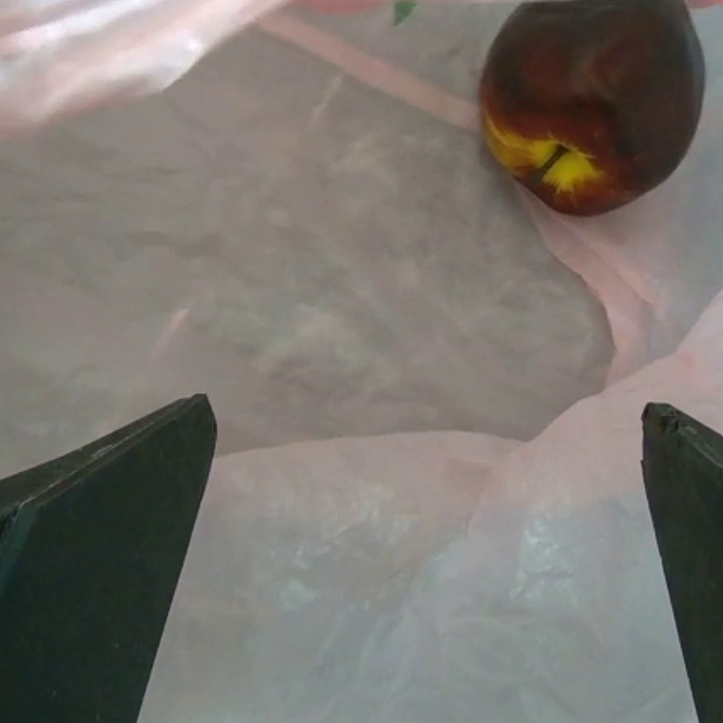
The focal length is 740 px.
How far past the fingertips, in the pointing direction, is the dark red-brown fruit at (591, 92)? Around 0.111 m.
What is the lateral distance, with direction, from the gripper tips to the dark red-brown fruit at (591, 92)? 0.047 m right.
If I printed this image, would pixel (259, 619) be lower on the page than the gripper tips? Yes.
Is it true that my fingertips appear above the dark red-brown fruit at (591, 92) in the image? No.
